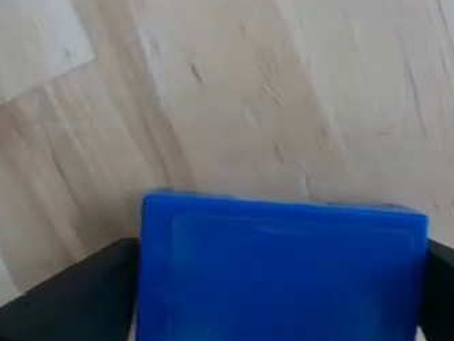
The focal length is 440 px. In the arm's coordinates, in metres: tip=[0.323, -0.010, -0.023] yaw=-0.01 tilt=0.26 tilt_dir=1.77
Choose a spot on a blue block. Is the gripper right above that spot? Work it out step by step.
Blue block: pixel (280, 280)
Where the gripper would land: (280, 251)
Gap right in the image ≈ -0.001 m
Gap up in the image ≈ 0.000 m
Image right, in the arm's axes = (cos(yaw), sin(yaw)) = (cos(-0.01), sin(-0.01)) = (1.000, -0.010)
Image up, in the arm's axes = (-sin(yaw), cos(yaw)) = (0.010, 1.000)
Move = gap right × image right + gap up × image up = -0.001 × (1.000, -0.010) + 0.000 × (0.010, 1.000) = (-0.001, 0.000) m
Goal = tip + move = (0.323, -0.010) + (-0.001, 0.000) = (0.322, -0.010) m
Distance to move = √((-0.001)² + 0.000²) = 0.001 m
Lined up (within 0.02 m)? 0.001 < 0.02, so yes
